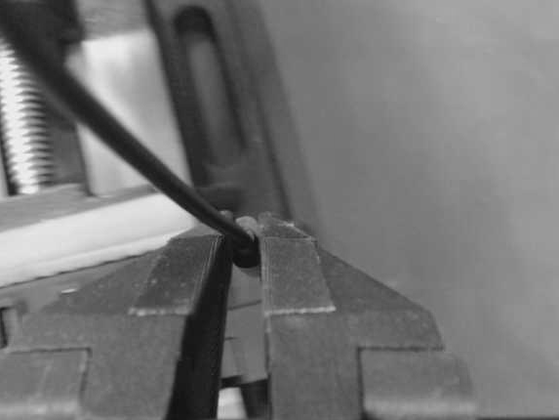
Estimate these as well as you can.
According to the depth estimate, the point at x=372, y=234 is 25.5 centimetres from the camera.
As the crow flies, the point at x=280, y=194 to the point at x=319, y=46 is 6.7 centimetres.
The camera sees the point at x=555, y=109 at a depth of 26.4 centimetres.
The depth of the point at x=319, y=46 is 26.8 centimetres.
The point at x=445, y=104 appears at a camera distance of 26.4 centimetres.
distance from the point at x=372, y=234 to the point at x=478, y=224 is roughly 4.3 centimetres
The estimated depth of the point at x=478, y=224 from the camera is 25.6 centimetres.
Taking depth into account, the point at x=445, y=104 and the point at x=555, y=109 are 4.6 centimetres apart.
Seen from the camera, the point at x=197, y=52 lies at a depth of 26.6 centimetres.
